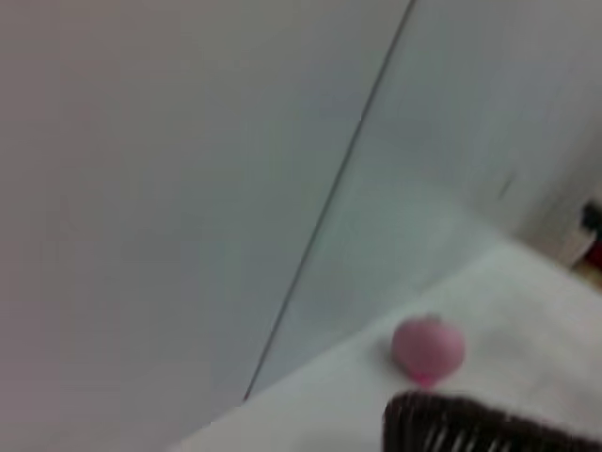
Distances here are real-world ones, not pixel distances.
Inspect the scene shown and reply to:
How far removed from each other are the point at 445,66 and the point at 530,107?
0.244 metres

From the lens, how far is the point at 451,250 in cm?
67.5

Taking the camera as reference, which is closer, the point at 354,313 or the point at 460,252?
the point at 354,313

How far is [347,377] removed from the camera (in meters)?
0.529

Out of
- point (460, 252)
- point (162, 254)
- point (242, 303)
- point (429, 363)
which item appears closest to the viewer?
point (162, 254)

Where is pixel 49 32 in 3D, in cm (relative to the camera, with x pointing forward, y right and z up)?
(17.5, -7.4, 5.9)

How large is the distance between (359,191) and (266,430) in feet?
0.664

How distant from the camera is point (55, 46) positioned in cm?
17.8

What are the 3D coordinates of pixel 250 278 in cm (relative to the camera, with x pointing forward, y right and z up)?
(35.4, -2.7, -3.1)

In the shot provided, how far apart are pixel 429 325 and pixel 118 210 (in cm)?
35.7

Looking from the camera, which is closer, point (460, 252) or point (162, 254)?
point (162, 254)

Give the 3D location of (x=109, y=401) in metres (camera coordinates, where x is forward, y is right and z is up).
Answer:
(0.315, -0.101, -0.095)

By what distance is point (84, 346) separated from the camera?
0.272 meters

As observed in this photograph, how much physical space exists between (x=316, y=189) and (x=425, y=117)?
4.41 inches

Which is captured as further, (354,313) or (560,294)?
(560,294)

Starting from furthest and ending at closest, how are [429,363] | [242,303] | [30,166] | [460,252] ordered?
[460,252]
[429,363]
[242,303]
[30,166]

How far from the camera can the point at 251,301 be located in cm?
37.2

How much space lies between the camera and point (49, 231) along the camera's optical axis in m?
0.219

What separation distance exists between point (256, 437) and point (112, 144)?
11.70 inches

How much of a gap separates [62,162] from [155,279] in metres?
0.093

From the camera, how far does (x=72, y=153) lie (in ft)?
0.676

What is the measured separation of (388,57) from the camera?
32.3 cm

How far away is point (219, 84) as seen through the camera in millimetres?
238
